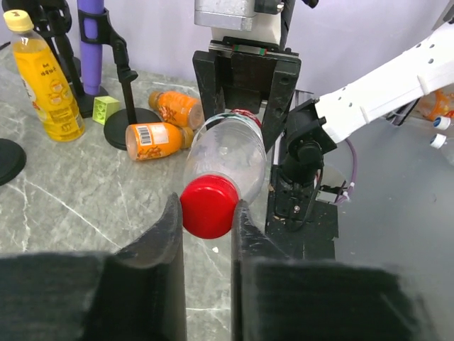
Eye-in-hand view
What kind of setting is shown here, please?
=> It looks like a robot workspace, with robotic arms around a table against a plain, pale wall.
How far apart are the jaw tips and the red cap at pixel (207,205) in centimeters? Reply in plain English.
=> The red cap at pixel (207,205) is located 1.2 centimeters from the end effector's fingertips.
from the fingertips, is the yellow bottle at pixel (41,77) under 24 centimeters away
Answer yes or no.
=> No
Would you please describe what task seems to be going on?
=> Two robotic grippers seem to be holding a clear bottle from opposite ends, perhaps to hand it over or work on its cap.
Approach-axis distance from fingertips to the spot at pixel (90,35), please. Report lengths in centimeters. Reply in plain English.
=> Moving straight along its axis, the tool tip reaches the level of the spot at pixel (90,35) after 32.4 centimeters.
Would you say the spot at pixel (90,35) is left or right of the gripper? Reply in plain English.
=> To reach the spot at pixel (90,35), the hand has to go left.
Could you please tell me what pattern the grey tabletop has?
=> Marble-like pale veins
